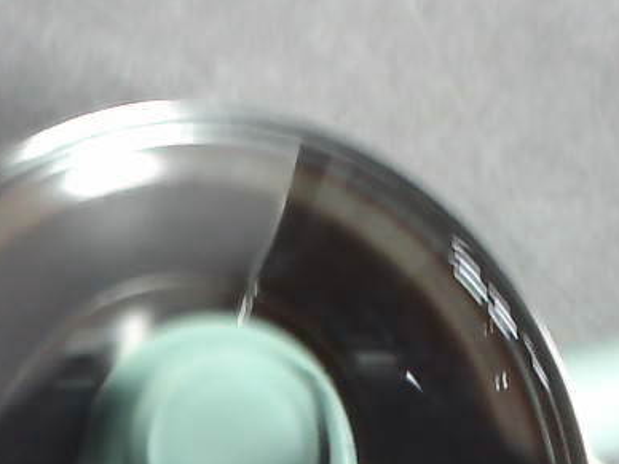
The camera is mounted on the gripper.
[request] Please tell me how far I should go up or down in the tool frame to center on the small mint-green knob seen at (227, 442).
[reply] 0.003 m down in the wrist view.
